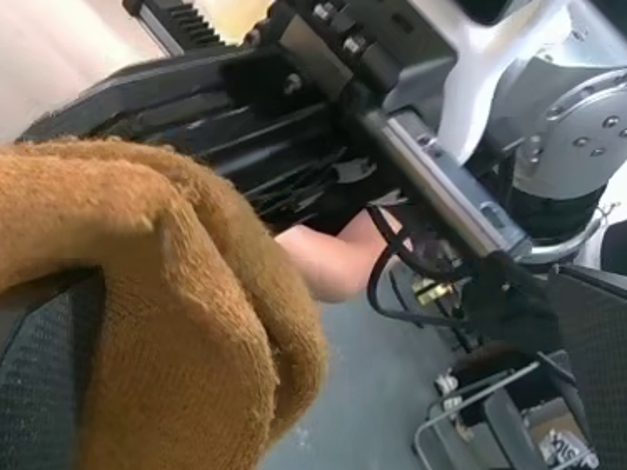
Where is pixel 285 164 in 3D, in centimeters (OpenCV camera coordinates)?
(-0.6, -1.4, 13.2)

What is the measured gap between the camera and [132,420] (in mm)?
97

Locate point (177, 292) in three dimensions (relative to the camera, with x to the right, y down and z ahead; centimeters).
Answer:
(-1.9, 0.8, 8.9)

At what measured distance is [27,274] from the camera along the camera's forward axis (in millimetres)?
85

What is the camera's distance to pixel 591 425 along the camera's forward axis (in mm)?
91

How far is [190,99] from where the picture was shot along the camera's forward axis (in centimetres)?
13.1

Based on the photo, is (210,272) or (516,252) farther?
(516,252)

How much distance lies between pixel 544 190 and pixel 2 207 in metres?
0.198

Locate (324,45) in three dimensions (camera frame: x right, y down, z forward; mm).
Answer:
(2, -40, 138)

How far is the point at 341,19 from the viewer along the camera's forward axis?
13.7 cm

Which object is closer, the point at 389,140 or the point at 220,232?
the point at 220,232

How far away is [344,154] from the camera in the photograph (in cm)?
14.2

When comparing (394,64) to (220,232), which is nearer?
(220,232)

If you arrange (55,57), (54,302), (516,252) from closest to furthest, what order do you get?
(54,302), (516,252), (55,57)

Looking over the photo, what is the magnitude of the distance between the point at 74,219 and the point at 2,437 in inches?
1.11

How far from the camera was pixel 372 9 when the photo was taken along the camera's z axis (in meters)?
0.142

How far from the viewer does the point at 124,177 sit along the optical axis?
0.083m

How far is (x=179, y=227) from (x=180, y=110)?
1.89 inches

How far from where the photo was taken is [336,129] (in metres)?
0.141

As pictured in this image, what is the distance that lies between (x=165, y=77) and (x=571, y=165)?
5.95 inches

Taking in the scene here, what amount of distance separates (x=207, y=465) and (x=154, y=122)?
0.210ft

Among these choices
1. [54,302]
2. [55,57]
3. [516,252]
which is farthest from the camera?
[55,57]
